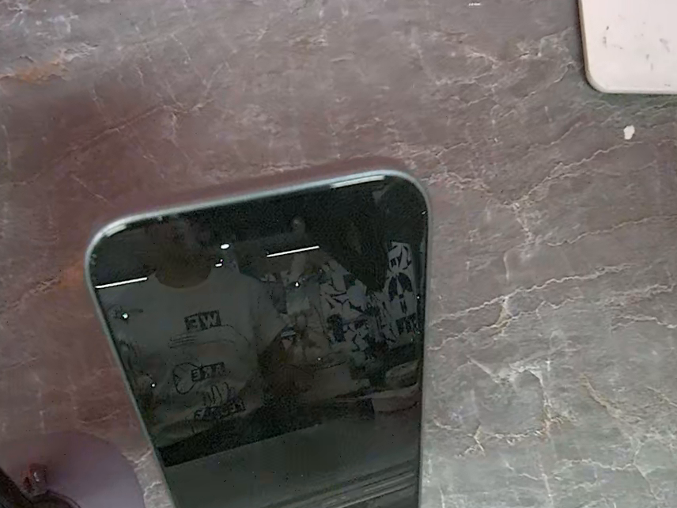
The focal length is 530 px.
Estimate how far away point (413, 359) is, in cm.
13.0
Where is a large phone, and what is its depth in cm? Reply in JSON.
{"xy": [260, 296], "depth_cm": 11.2}
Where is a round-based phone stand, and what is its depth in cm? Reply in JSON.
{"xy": [86, 494], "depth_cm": 22.6}
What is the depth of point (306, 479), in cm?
14.8
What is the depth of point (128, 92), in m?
0.262
